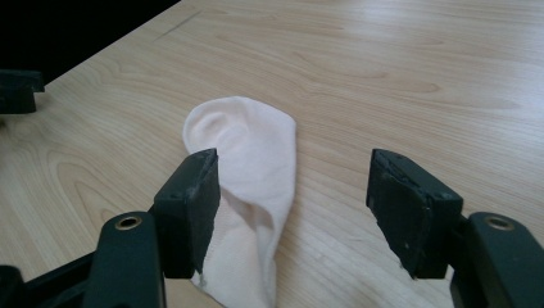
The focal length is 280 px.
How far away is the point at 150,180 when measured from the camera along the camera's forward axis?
0.218 m

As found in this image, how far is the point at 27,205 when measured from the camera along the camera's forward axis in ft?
0.751

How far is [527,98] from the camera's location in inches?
7.46

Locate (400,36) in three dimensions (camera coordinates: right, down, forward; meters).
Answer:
(0.125, -0.113, 0.265)

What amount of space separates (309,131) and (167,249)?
6.32 inches

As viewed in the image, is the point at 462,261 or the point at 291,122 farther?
the point at 291,122

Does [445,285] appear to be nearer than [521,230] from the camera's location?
No

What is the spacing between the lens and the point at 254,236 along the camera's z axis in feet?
0.560

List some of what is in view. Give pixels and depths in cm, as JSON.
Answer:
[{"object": "pale sock", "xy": [248, 186], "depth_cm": 19.5}]

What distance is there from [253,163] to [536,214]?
165 millimetres

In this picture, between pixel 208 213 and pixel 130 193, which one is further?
pixel 130 193

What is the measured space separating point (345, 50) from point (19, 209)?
319 mm

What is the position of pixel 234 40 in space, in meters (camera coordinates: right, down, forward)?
(-0.044, -0.137, 0.334)

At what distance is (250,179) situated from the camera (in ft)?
0.652

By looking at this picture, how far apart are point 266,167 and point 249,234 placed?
0.051 metres

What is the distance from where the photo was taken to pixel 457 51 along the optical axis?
0.234 metres

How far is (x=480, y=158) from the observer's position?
17.0 cm

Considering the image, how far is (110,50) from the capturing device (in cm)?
39.4
